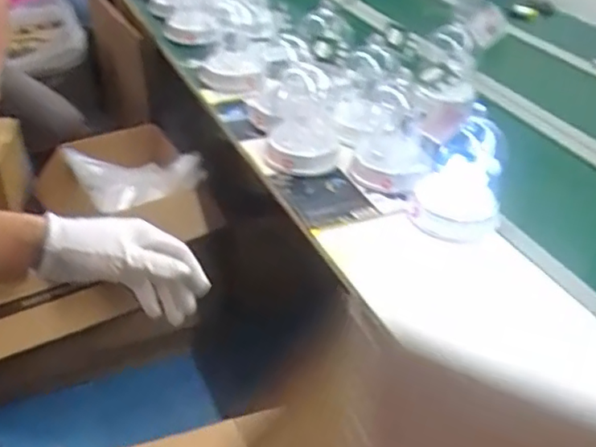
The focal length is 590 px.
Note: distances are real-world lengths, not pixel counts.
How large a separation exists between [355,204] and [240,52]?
58.1 cm

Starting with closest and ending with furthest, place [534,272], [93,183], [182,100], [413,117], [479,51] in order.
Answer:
[534,272] < [413,117] < [479,51] < [93,183] < [182,100]

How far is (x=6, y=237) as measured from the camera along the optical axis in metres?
1.514

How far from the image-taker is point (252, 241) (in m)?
1.740

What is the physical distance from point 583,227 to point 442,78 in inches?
22.44

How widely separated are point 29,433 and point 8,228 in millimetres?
508

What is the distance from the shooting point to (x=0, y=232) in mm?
1523

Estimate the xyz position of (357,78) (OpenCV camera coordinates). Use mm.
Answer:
(126, -308, 1253)

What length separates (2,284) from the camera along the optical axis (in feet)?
5.008

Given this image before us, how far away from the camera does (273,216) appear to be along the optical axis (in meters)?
1.657

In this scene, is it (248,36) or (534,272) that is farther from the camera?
(248,36)

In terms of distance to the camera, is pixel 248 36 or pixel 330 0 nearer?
pixel 248 36

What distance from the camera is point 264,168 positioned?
1.140 meters

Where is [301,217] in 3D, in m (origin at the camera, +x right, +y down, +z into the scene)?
(0.006, -0.010, 1.025)

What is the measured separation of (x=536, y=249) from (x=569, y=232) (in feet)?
1.460

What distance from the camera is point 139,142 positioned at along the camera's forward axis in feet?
5.489

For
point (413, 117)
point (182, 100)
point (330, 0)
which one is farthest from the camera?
point (330, 0)

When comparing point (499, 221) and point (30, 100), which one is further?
point (30, 100)

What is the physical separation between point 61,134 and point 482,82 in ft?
3.830

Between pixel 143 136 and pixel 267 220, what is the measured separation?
42.7 centimetres

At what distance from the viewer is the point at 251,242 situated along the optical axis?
1748 mm

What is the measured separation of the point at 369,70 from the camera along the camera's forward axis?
3.926 ft

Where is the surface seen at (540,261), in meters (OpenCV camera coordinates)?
(0.395, 0.062, 0.963)
